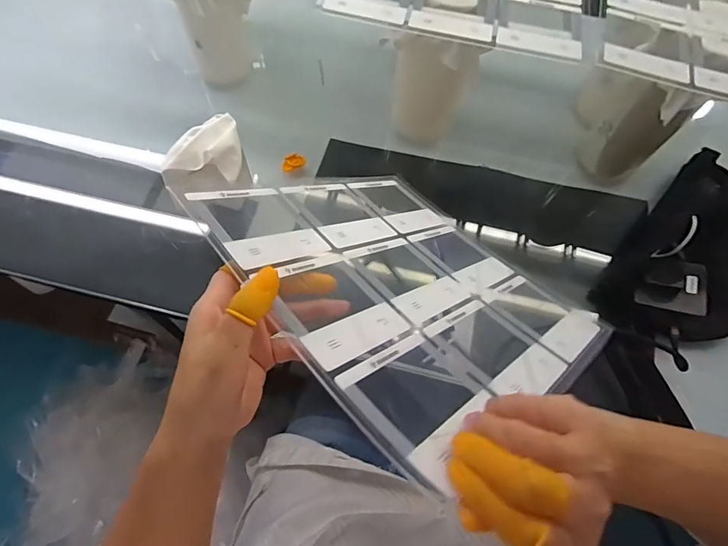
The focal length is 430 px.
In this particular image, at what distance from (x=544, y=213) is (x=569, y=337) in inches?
20.70

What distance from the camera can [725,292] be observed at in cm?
58.9

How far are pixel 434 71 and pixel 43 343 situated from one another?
1.267 meters

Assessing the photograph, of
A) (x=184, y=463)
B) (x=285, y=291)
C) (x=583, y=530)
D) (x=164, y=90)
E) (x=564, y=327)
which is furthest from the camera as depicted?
(x=164, y=90)

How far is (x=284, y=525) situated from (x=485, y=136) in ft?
1.965

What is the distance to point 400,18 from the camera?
45.8 centimetres

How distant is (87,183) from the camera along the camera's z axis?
5.478ft

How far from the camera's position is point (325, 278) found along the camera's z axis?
32.6cm

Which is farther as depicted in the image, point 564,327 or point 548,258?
point 548,258

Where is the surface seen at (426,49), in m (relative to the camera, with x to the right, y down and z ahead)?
(0.089, -0.322, 0.623)

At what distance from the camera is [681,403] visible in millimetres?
527

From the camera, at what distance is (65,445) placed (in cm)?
81.3

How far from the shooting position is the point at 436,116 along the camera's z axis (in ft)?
2.213

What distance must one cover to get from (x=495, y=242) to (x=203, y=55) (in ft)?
2.102

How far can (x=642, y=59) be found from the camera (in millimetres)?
455

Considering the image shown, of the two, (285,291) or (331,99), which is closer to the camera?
(285,291)

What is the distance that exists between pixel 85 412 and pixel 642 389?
0.965 meters

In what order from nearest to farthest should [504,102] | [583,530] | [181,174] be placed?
[583,530]
[181,174]
[504,102]

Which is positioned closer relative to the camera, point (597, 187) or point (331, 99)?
point (597, 187)

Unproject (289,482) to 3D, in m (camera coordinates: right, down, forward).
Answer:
(-0.089, 0.246, 0.500)

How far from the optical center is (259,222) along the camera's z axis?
605 millimetres

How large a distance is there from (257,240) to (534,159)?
0.539 metres

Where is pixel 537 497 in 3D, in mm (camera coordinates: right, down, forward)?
(75, 99, 192)
